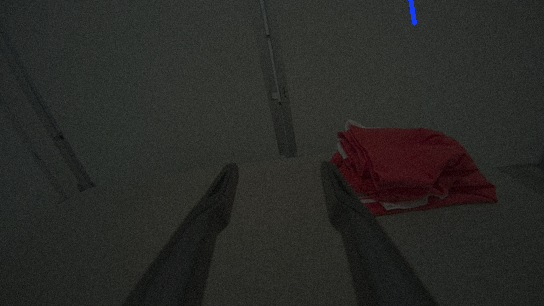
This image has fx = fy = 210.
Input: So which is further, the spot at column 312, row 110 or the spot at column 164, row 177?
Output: The spot at column 312, row 110
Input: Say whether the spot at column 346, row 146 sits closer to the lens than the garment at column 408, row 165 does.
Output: No
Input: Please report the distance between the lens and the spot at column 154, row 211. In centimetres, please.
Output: About 41.6 cm
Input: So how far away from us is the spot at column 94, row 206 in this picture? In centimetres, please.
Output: About 50.0 cm
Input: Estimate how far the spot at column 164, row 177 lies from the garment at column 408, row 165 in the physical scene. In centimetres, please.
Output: About 56.4 cm
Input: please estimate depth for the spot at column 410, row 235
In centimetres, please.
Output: About 26.2 cm
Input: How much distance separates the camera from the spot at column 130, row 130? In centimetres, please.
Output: About 90.2 cm
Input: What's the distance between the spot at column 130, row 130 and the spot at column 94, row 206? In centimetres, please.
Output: About 49.7 cm
